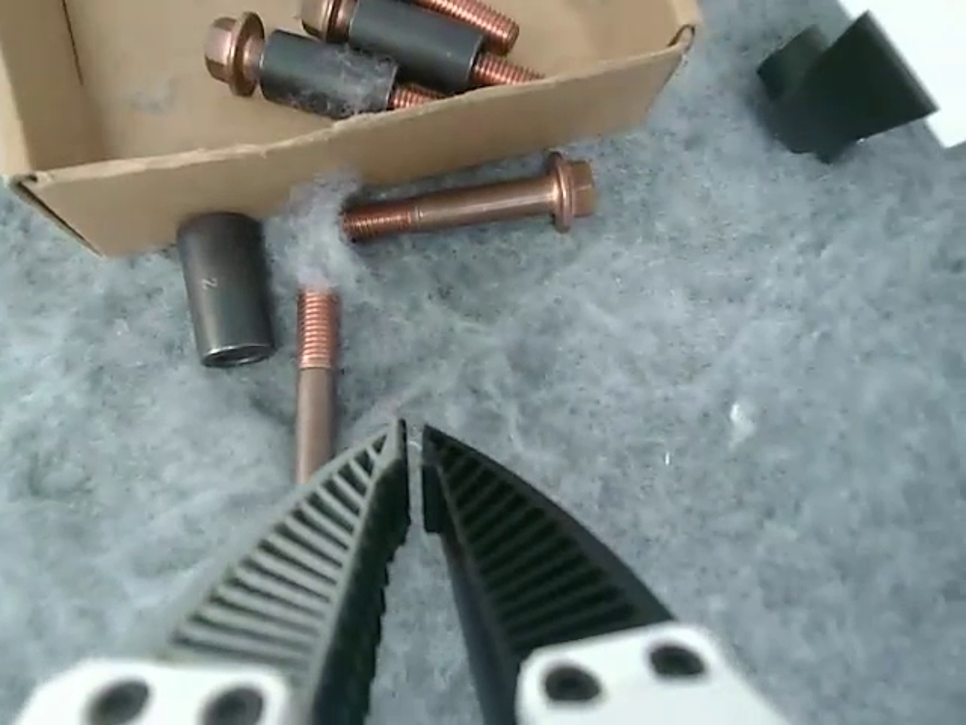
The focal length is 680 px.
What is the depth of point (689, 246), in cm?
18.5
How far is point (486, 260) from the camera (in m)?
0.182
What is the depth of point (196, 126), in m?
0.186
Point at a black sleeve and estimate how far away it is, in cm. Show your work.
Position in the image: (227, 287)
Opposite edges: (216, 213), (238, 364)
Size in pixels = sqrt((238 - 216)^2 + (364 - 213)^2) = 153 px
True size ≈ 3.8 cm
Distance from the camera = focal length * true size / size in pixels = 680 * 3.8 / 153 = 16.9 cm
